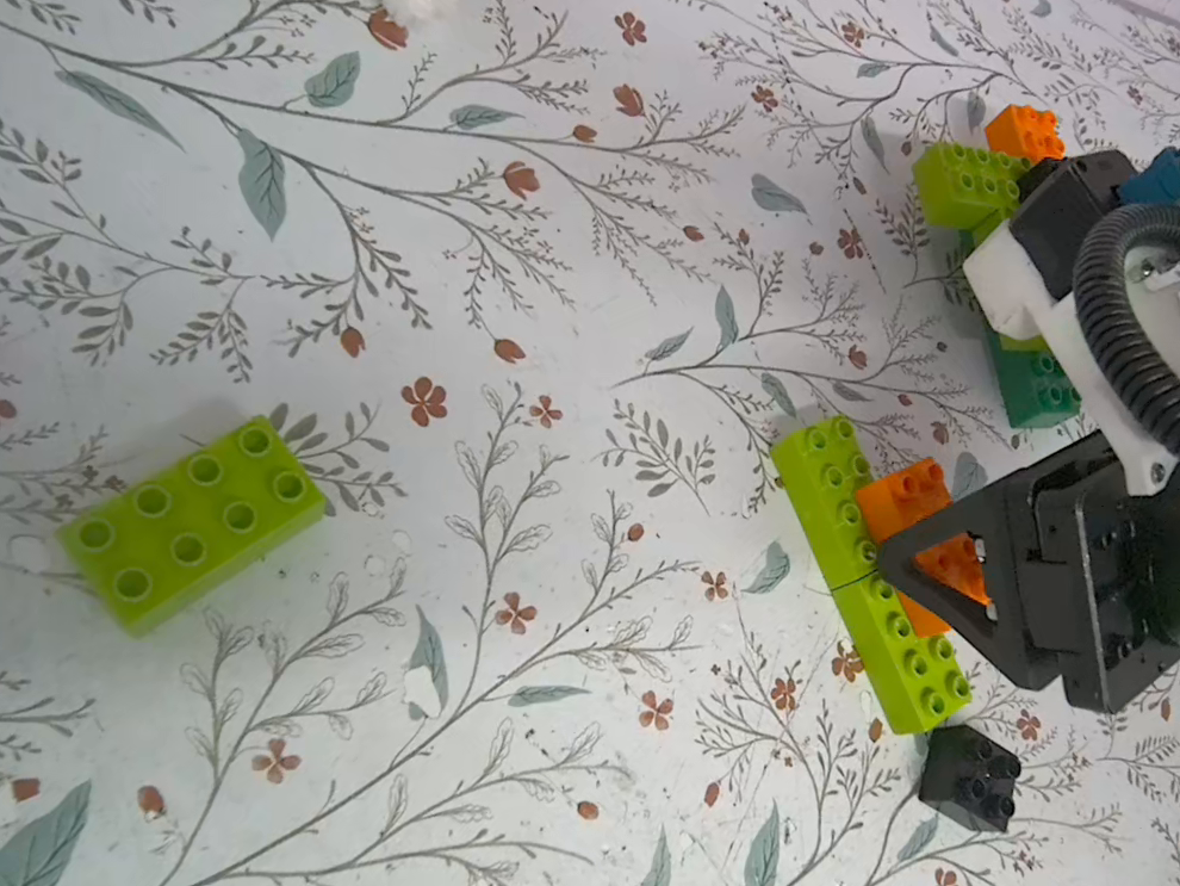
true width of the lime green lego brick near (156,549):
3.4 cm.
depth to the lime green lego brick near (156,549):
22.9 cm.
